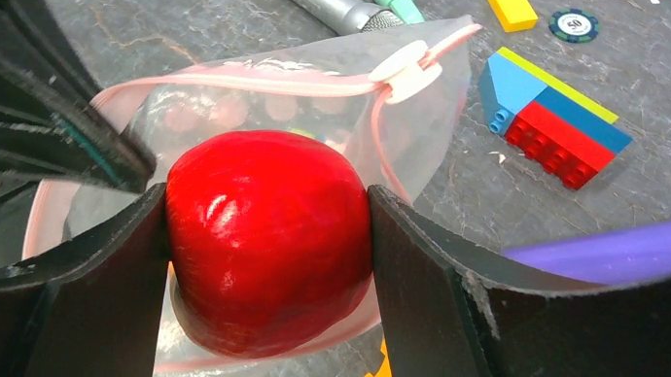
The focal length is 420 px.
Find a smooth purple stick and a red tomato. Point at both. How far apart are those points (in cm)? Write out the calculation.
Smooth purple stick: at (626, 256), depth ~ 24.9 cm
Red tomato: at (268, 212), depth ~ 11.8 cm
Gap in the image plane ~ 21.7 cm
Depth gap = 24.9 - 11.8 = 13.1 cm
Total distance = sqrt(gap in the image plane**2 + depth gap**2) = sqrt(21.7**2 + 13.1**2) = 25.3 cm
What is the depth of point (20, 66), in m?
0.12
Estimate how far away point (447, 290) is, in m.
0.08
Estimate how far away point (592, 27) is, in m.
0.37
